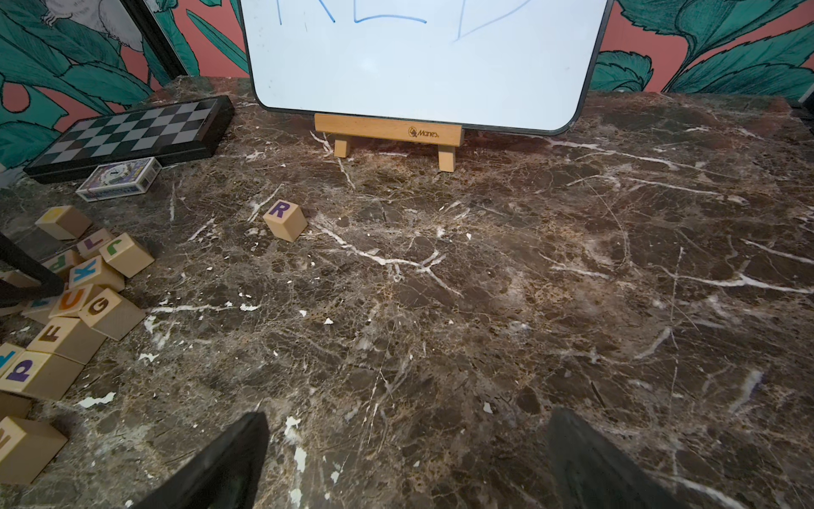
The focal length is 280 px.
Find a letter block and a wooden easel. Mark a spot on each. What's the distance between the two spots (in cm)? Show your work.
Letter block: at (284, 218), depth ≈ 30.8 cm
Wooden easel: at (445, 135), depth ≈ 32.8 cm
Gap across the image ≈ 20.0 cm
Depth gap = 32.8 - 30.8 = 2.0 cm
Distance = √(gap across the image² + depth gap²) = √(20.0² + 2.0²) = 20.1 cm
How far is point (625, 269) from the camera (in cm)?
26.3
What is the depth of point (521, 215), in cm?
31.4
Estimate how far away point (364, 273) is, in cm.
29.1
